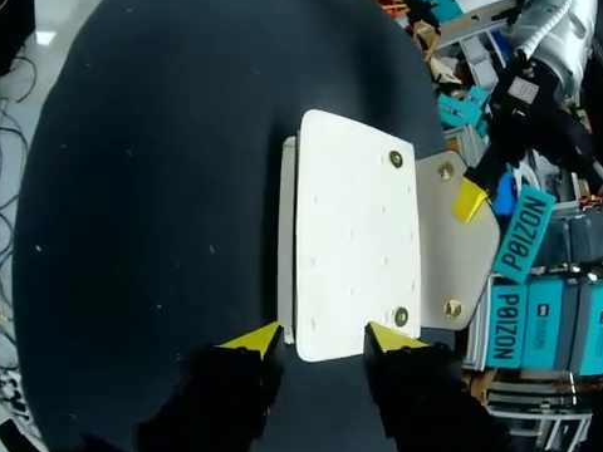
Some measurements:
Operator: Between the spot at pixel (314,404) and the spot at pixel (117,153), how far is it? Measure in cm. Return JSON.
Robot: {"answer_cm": 29.9}
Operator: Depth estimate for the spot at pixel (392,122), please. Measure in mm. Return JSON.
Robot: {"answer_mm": 404}
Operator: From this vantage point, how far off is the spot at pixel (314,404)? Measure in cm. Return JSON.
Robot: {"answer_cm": 24.1}
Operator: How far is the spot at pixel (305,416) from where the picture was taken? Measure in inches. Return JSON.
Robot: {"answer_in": 9.1}
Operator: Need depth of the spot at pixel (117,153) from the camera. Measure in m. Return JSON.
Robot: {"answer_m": 0.158}
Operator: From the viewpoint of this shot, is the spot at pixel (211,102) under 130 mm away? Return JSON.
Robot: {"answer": false}
